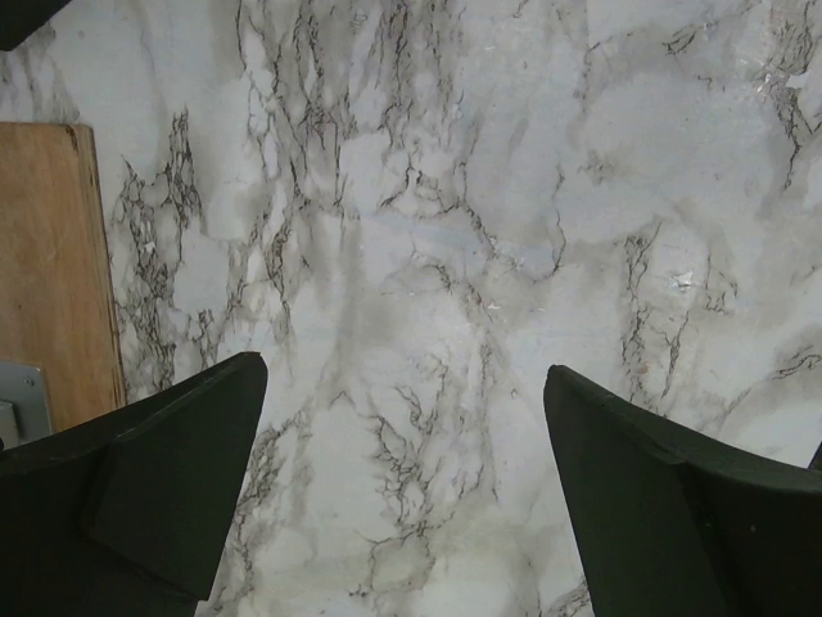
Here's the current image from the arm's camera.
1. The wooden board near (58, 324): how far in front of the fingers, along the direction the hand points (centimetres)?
14
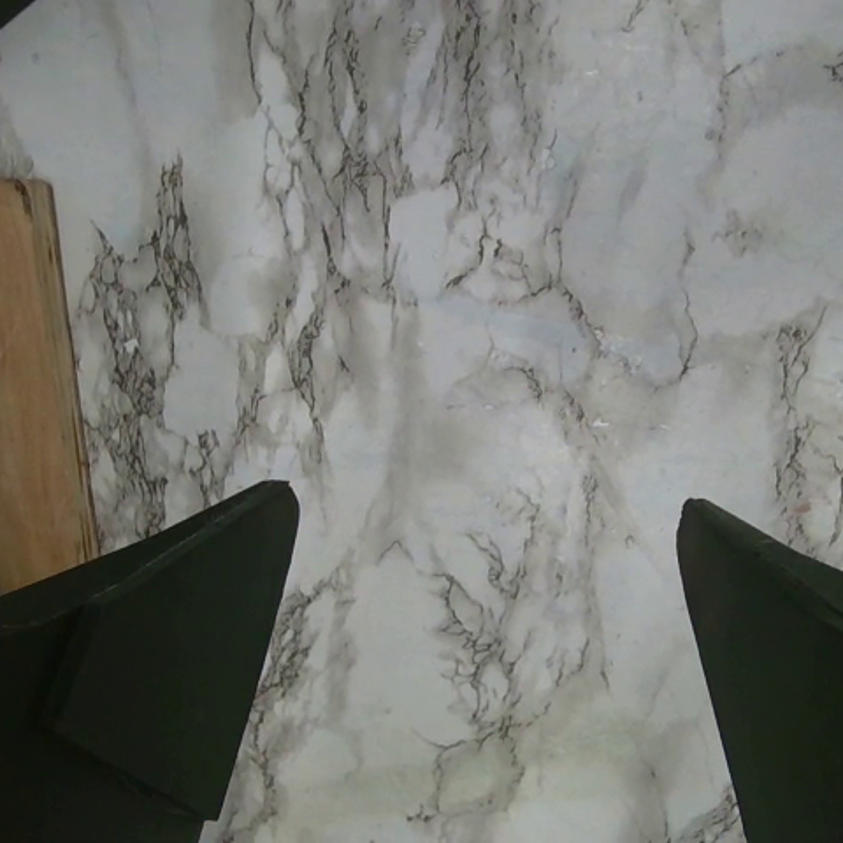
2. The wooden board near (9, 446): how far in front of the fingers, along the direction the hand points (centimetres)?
14
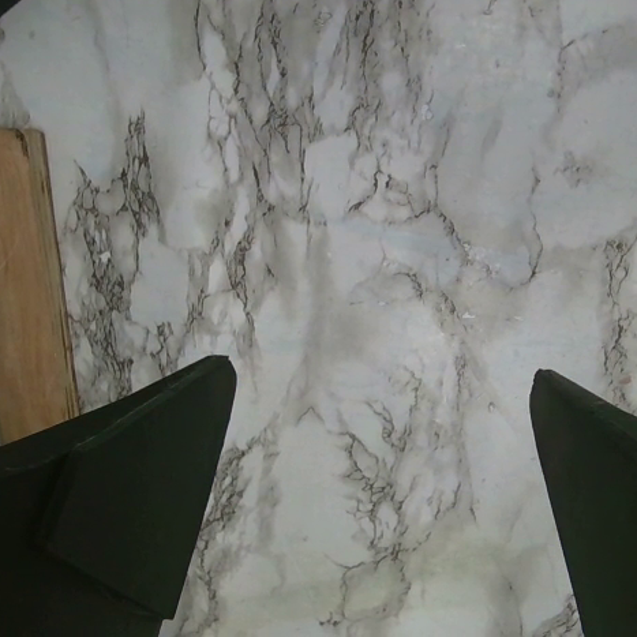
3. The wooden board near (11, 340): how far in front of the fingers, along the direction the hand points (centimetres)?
13
